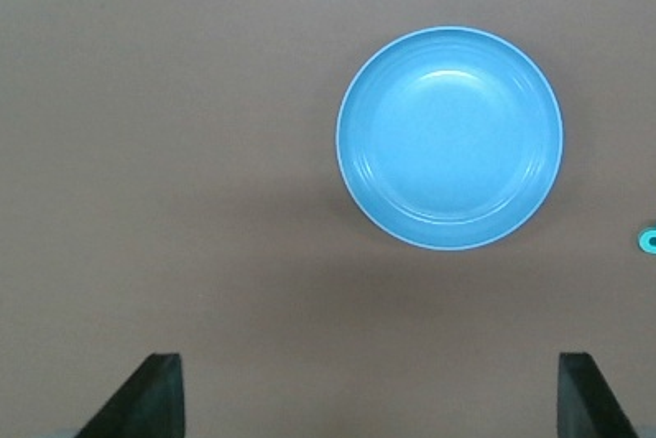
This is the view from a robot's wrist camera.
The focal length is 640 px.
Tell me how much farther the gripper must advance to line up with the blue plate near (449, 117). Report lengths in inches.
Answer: 16.2 in
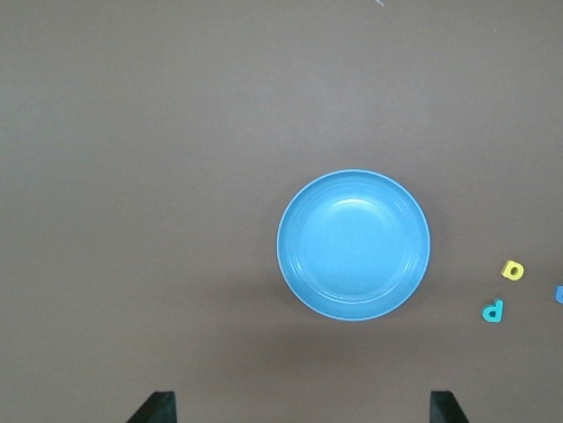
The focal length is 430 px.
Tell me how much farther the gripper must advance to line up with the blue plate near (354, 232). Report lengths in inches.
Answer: 16.2 in
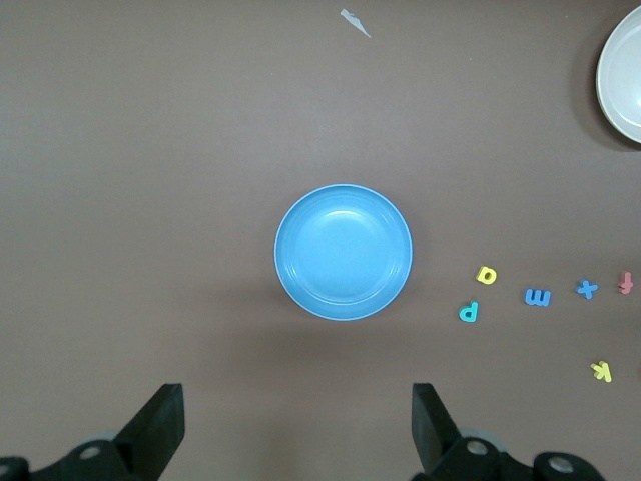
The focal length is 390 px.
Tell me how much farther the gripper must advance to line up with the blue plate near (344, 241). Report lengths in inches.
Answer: 16.2 in
